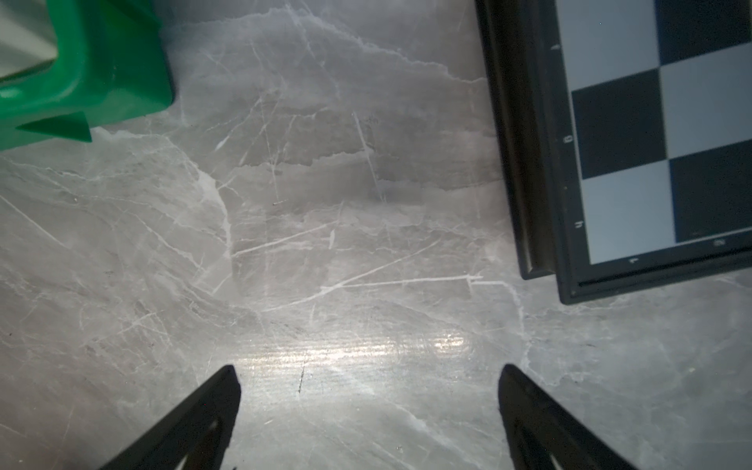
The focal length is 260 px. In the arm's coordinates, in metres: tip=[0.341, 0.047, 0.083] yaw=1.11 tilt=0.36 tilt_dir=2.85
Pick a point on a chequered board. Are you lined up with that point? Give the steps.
Chequered board: at (659, 57)
Spot straight below the gripper: (377, 302)
Gap right in the image ≈ 0.116 m
Gap up in the image ≈ 0.115 m
Image right, in the arm's axes = (cos(yaw), sin(yaw)) = (cos(1.11), sin(1.11)) = (0.445, 0.896)
Image up, in the arm's axes = (-sin(yaw), cos(yaw)) = (-0.896, 0.445)
Move = gap right · image right + gap up · image up = 0.116 · (0.445, 0.896) + 0.115 · (-0.896, 0.445) = (-0.051, 0.155) m
Target = tip + move = (0.341, 0.047) + (-0.051, 0.155) = (0.290, 0.202) m
Length of the move = √((-0.051)² + 0.155²) = 0.163 m
Lined up (within 0.02 m)? 0.163 ≥ 0.02, so no
